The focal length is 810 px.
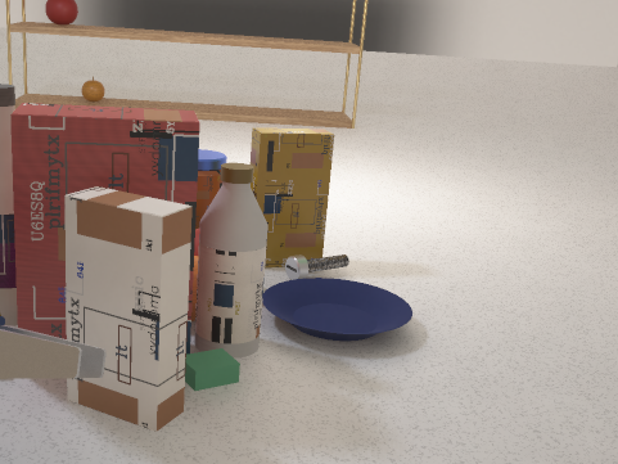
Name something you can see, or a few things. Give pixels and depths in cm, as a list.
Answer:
- box [292, 189]: 100.1 cm
- block [211, 369]: 69.3 cm
- bottle [231, 266]: 73.3 cm

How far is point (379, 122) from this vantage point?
2308mm

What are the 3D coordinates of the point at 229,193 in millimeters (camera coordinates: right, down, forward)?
(-72, -35, 732)

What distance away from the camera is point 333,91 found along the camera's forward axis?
2.95 metres

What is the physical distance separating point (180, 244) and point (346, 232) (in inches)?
24.80

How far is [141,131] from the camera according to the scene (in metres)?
0.66

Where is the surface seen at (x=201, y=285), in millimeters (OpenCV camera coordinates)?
(-101, 51, 753)

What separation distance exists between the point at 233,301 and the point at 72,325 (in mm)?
163

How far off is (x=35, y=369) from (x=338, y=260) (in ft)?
1.92

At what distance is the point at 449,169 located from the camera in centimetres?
174.0

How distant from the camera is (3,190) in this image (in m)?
0.74

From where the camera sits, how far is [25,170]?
64.5 centimetres

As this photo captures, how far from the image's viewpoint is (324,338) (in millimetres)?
822

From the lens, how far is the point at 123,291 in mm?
600
